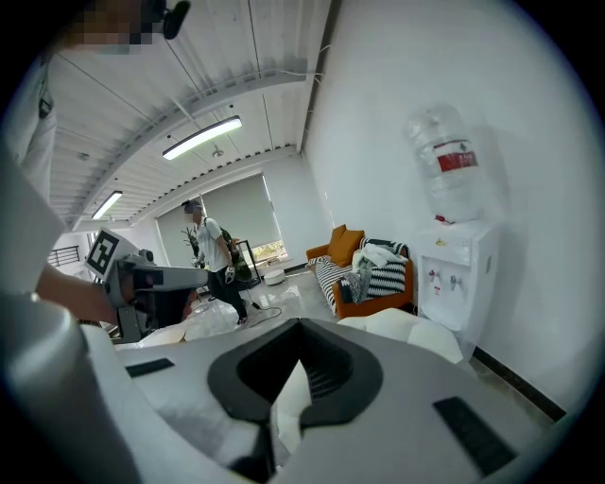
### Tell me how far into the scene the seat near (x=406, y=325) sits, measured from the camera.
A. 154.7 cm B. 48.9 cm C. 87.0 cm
B. 48.9 cm

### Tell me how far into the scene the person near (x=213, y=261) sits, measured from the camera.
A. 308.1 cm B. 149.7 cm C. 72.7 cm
B. 149.7 cm

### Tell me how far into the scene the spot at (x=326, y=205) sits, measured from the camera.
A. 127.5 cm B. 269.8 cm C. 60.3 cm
B. 269.8 cm

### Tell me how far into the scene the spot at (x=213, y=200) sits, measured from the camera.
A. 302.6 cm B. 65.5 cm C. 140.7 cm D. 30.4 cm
A. 302.6 cm

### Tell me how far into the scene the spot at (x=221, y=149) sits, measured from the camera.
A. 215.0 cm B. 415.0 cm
A. 215.0 cm

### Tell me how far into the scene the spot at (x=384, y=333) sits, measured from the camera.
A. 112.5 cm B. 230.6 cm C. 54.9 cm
C. 54.9 cm

